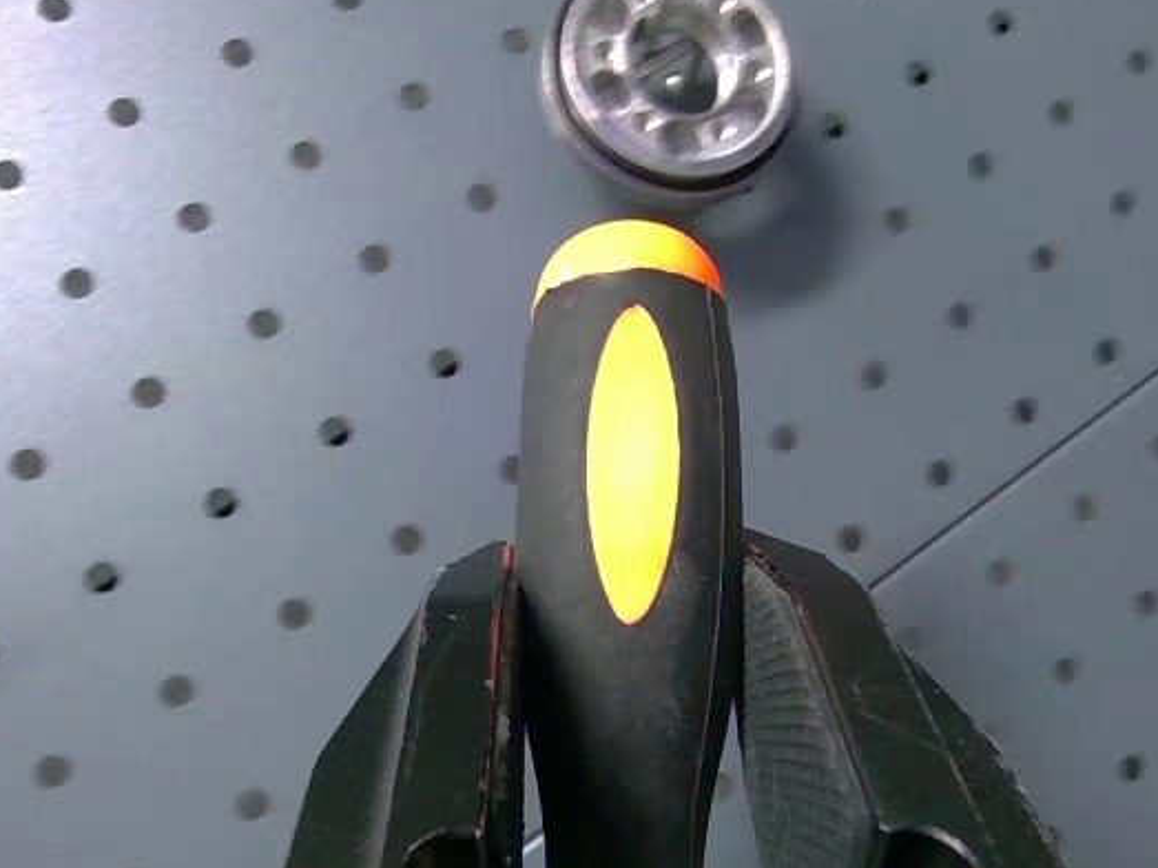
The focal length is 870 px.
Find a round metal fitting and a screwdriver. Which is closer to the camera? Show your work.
Round metal fitting: pixel (674, 67), depth ≈ 17.1 cm
Screwdriver: pixel (629, 443), depth ≈ 8.7 cm
Compare the depths: 8.7 < 17.1
Answer: screwdriver
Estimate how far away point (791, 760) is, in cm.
7.5
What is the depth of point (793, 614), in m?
0.08
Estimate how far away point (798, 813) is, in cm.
7.3
